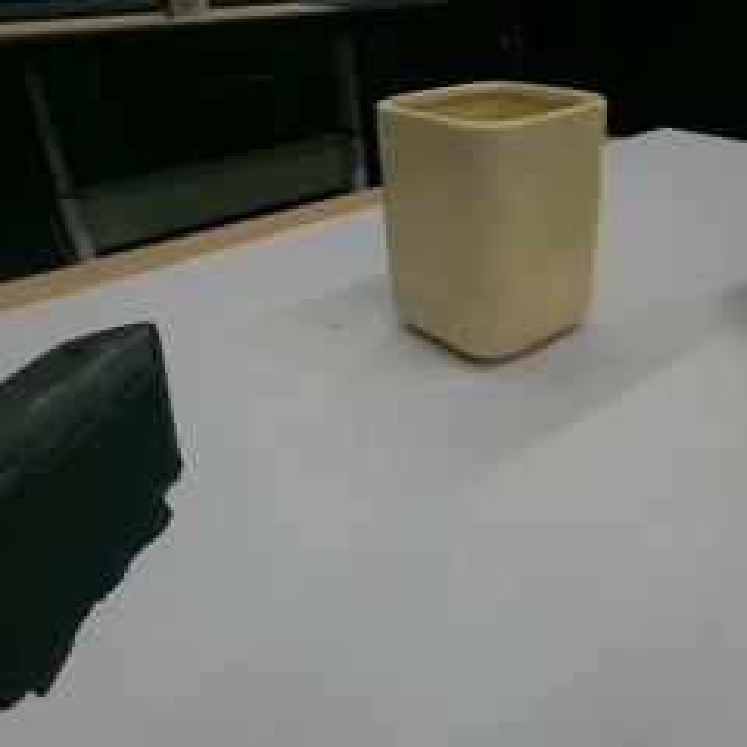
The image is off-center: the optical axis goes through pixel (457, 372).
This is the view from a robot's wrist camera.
Please state where the cup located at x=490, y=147 is relative to the camera as three numbers (x, y, z) in mm, using axes x forward, y right, z up. (258, 12, 86)
